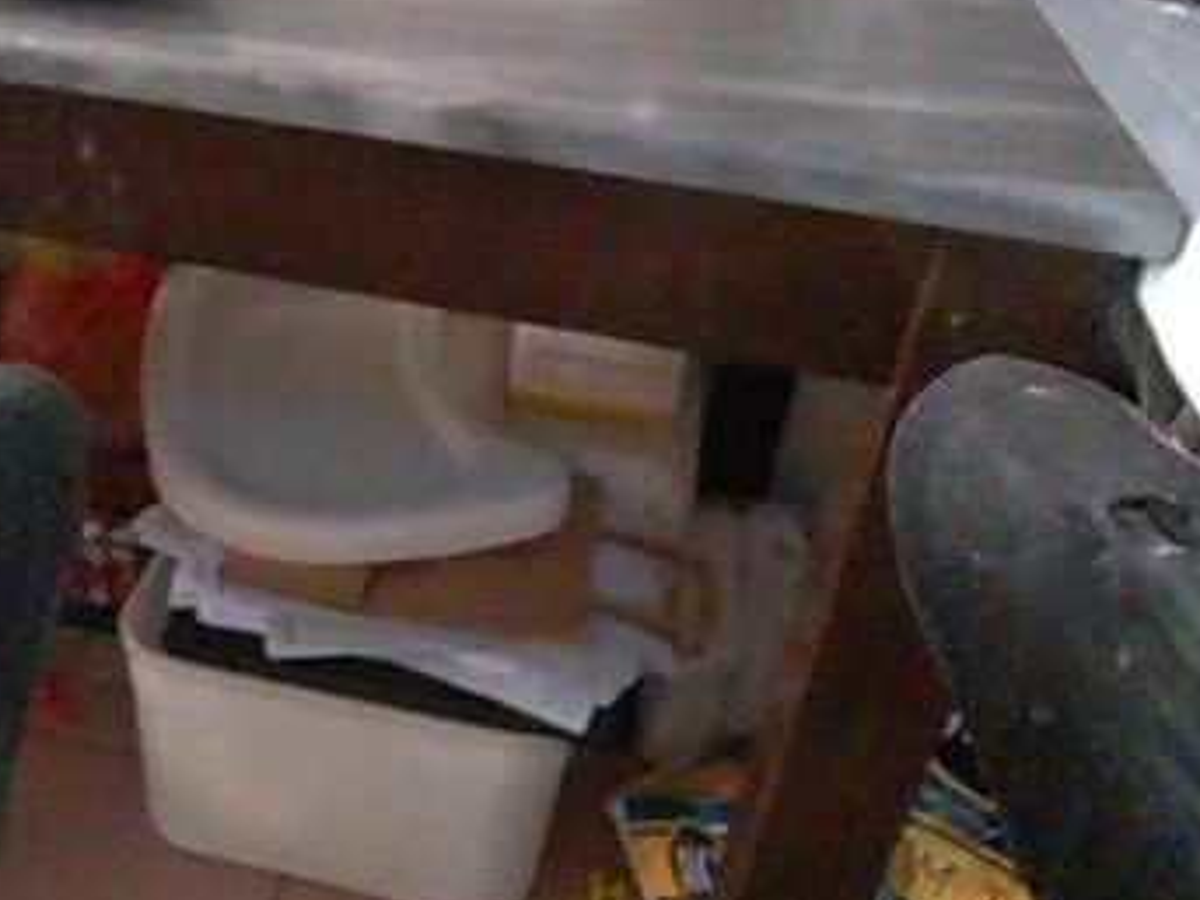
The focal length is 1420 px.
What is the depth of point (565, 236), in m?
0.51
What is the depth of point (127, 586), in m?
1.16
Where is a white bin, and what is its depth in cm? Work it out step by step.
Position in the image: (397, 803)
Edge pixels: (133, 684), (537, 868)
Apparent size = sqrt((537 - 133)^2 + (868 - 684)^2) = 444 px
Physical size: about 29.9 cm
Depth = focal length * physical size / apparent size = 1420 * 29.9 / 444 = 95.6 cm
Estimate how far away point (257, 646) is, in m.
0.91
